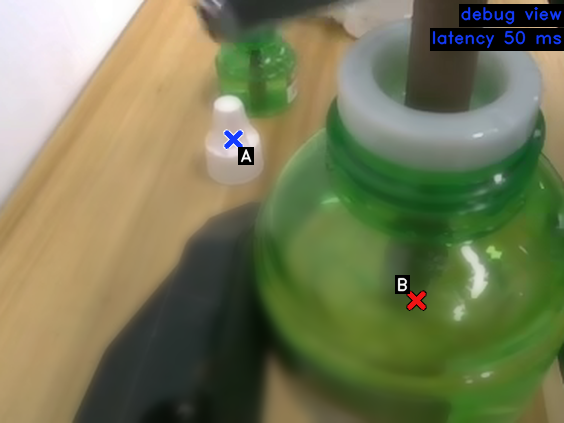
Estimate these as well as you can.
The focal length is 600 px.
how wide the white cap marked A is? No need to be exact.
Approximately 27 millimetres.
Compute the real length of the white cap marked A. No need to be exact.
Maybe 44 millimetres.
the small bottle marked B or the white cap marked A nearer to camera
The small bottle is closest.
